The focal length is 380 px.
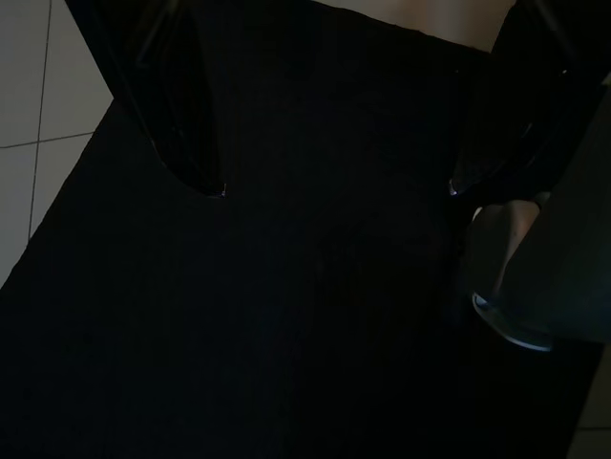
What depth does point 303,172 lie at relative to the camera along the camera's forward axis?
639mm

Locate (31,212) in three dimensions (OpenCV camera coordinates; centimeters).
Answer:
(-50.0, -4.2, 67.7)

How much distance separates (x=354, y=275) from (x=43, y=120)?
689 millimetres

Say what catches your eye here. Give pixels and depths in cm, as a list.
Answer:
- black mat (286, 336): 56.3 cm

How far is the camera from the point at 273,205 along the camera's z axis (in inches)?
24.66

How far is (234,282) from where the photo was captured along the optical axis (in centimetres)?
59.4

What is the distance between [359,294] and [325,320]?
2.57 inches

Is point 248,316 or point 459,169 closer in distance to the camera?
point 459,169

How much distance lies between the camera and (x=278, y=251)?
0.60 m

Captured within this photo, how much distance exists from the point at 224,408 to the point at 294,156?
16.23 inches

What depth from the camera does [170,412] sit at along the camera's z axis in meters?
0.55

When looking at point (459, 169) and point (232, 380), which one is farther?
point (232, 380)

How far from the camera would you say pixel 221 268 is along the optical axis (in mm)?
602

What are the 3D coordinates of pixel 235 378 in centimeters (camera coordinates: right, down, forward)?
(-10.6, 20.9, 55.3)

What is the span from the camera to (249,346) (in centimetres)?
56.4

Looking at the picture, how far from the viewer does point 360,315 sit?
1.840ft

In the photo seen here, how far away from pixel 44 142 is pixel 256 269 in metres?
0.51
